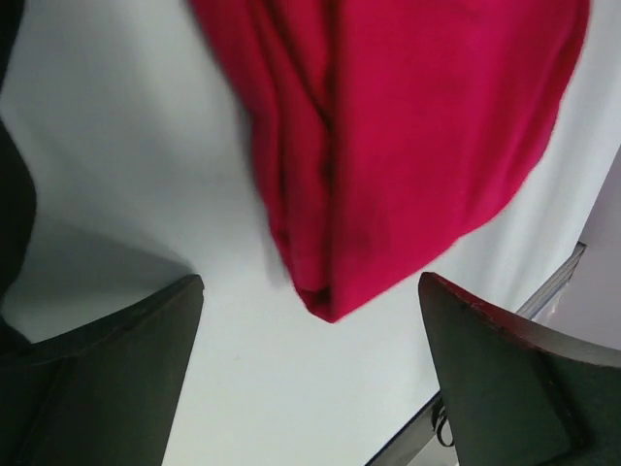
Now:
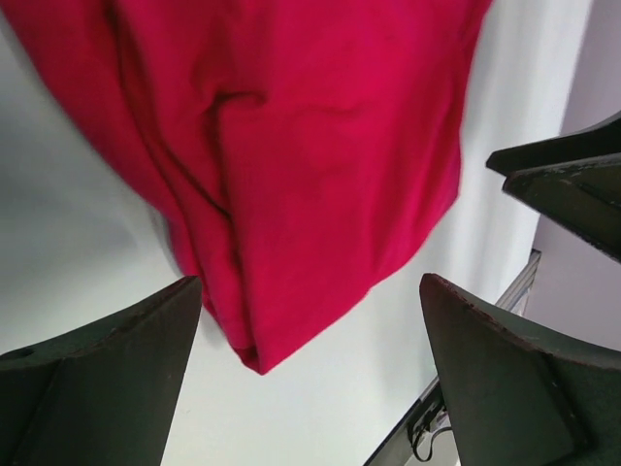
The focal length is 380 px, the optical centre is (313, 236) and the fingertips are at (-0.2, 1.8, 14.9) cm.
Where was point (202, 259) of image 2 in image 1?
[287, 170]
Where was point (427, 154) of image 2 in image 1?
[534, 97]
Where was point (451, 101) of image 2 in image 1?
[571, 31]
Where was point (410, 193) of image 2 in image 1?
[512, 139]
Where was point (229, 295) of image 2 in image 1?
[311, 221]
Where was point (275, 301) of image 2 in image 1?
[362, 234]
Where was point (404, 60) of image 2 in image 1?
out of view
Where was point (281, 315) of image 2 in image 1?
[366, 252]
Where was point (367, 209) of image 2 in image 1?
[470, 146]
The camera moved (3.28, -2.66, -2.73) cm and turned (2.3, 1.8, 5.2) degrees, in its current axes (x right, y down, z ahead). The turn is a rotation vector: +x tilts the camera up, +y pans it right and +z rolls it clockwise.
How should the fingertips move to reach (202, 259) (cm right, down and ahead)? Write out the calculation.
Match in image 1: (287, 170)
Lens distortion: small
Without the rotation = (287, 170) rotated by (-2.3, -1.8, -5.2) degrees = (270, 189)
Parallax in y = 189 − 259 = -70 px
Pixels from centre = 189 − 236 = -47 px
Depth = (focal length × move down − pixels from centre × move ahead) / parallax = (380 × (-2.66) − (-47) × (-2.73)) / (-70) = (-1010.8 − 128.31) / (-70) = -1139.11 / (-70) = 16.3 cm
Right of the camera = (x − centre x) × depth / focal length = (202 − 313) × 16.3 / 380 = -4.8 cm
Down from the camera = (y − centre y) × depth / focal length = (259 − 236) × 16.3 / 380 = 1.0 cm
Offset = (right, down, depth) − fingertips = (-4.8, 1.0, 16.3) − (-0.2, 1.8, 14.9) = (-4.6, -0.8, 1.4) cm
Between the fingers? maybe
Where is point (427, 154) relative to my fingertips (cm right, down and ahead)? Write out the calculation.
Match in image 1: (534, 97)
Lens distortion: small
Without the rotation = (534, 97) rotated by (-2.3, -1.8, -5.2) degrees = (503, 98)
Parallax in x = 503 − 427 = 76 px
Pixels from centre = 503 − 313 = 190 px
Depth = (focal length × move right − pixels from centre × move ahead) / parallax = (380 × 3.28 − 190 × (-2.73)) / 76 = (1246.4 − (-518.7)) / 76 = 1765.1 / 76 = 23.2 cm
Right of the camera = (x − centre x) × depth / focal length = (427 − 313) × 23.2 / 380 = 7.0 cm
Down from the camera = (y − centre y) × depth / focal length = (154 − 236) × 23.2 / 380 = -5.0 cm
Offset = (right, down, depth) − fingertips = (7.0, -5.0, 23.2) − (-0.2, 1.8, 14.9) = (7.2, -6.8, 8.3) cm
Between the fingers? no
